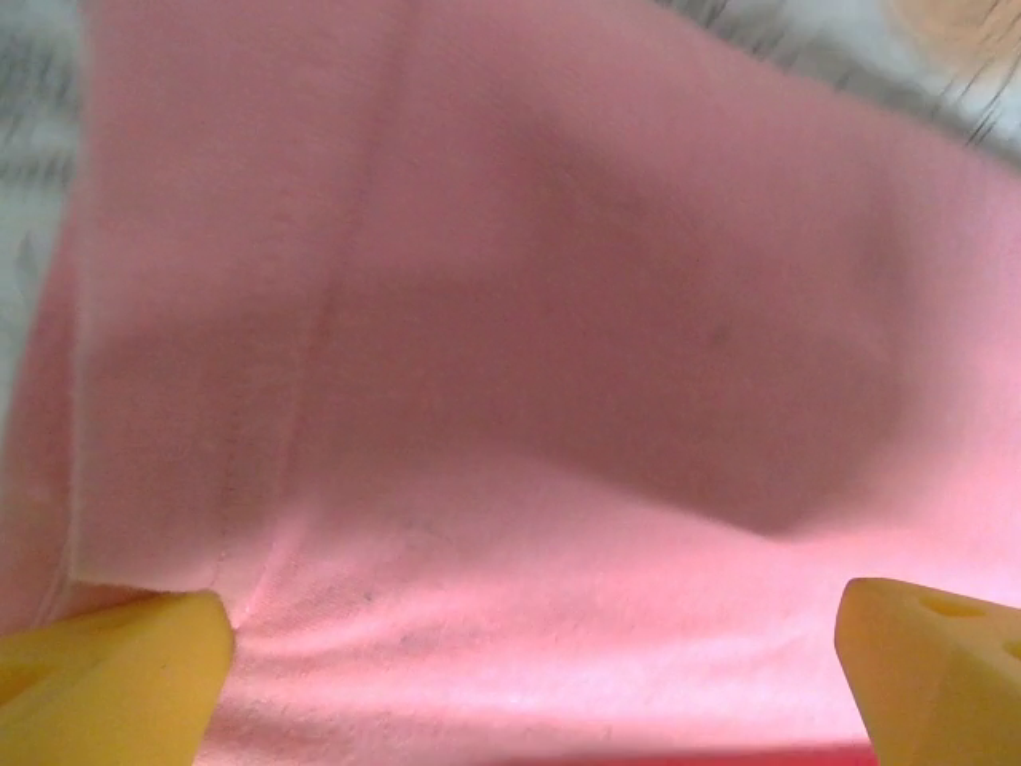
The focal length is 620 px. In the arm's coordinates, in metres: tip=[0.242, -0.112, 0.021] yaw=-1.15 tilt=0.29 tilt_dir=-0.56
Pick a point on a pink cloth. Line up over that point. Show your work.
Pink cloth: pixel (522, 343)
Spot straight below the gripper: (515, 580)
Error right in the picture ≈ 0.002 m
Error up in the picture ≈ 0.039 m
Picture right, in the arm's axes = (cos(yaw), sin(yaw)) = (cos(-1.15), sin(-1.15)) = (0.408, -0.913)
Picture up, in the arm's axes = (-sin(yaw), cos(yaw)) = (0.913, 0.408)
Move = error right · picture right + error up · picture up = 0.002 · (0.408, -0.913) + 0.039 · (0.913, 0.408) = (0.036, 0.014) m
Goal = tip + move = (0.242, -0.112) + (0.036, 0.014) = (0.278, -0.098) m
Length of the move = √(0.036² + 0.014²) = 0.039 m
Already lined up (within 0.02 m)? 0.039 ≥ 0.02, so no
